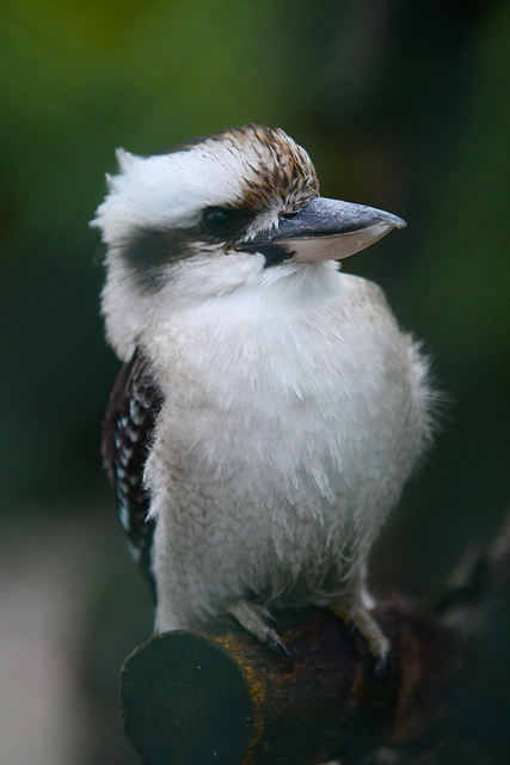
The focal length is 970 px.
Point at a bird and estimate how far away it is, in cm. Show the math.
Position in the image: (253, 386)
Opposite edges: (220, 133), (282, 644)
Apparent size = sqrt((282 - 220)^2 + (644 - 133)^2) = 515 px
Physical size ≈ 22.5 cm
Depth = focal length * physical size / apparent size = 970 * 22.5 / 515 = 42.4 cm
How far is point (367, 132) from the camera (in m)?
0.608
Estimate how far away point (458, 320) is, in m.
0.547
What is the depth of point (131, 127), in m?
0.515
